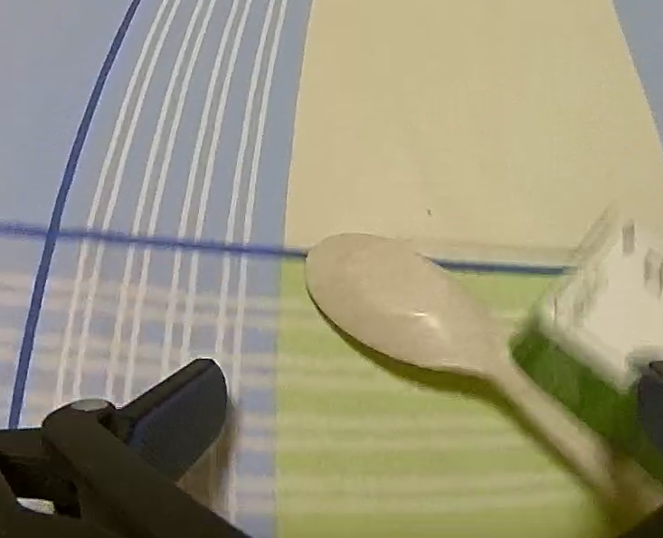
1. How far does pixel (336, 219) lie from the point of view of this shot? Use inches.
Approximately 8.3 inches
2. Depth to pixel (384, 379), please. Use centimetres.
Approximately 18.6 centimetres
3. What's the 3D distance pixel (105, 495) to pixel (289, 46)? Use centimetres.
Approximately 20.6 centimetres
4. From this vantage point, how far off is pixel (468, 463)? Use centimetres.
Approximately 17.6 centimetres
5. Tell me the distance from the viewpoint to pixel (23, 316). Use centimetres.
Approximately 18.2 centimetres
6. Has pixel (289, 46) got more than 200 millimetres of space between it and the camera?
Yes
